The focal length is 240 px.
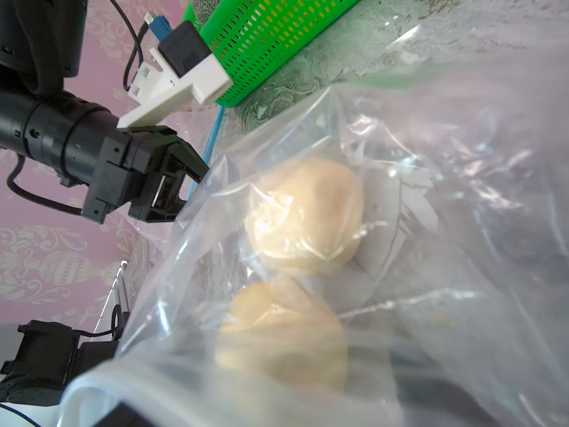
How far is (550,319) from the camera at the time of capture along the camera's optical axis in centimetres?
9.2

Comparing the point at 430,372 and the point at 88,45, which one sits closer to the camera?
the point at 430,372

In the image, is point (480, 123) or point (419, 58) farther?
point (419, 58)

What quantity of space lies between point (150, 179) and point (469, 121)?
22.4 cm

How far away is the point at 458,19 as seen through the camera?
0.507ft

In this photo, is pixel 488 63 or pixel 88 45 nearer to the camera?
pixel 488 63

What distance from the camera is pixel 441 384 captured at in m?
0.066

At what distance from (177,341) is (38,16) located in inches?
10.15

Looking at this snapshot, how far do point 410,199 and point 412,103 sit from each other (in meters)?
0.067

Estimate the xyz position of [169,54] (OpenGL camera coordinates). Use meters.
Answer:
(-0.082, 0.106, -0.174)

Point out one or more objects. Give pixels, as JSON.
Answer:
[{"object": "pear", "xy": [282, 340]}]

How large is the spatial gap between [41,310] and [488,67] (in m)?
0.890

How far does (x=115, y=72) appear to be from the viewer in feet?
1.897

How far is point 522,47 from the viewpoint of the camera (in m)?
0.123

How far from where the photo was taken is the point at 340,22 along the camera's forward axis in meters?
0.250

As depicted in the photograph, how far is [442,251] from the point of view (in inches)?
4.98

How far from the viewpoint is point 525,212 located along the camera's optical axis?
0.106 metres

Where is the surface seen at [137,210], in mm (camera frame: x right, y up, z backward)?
(-119, 3, -201)
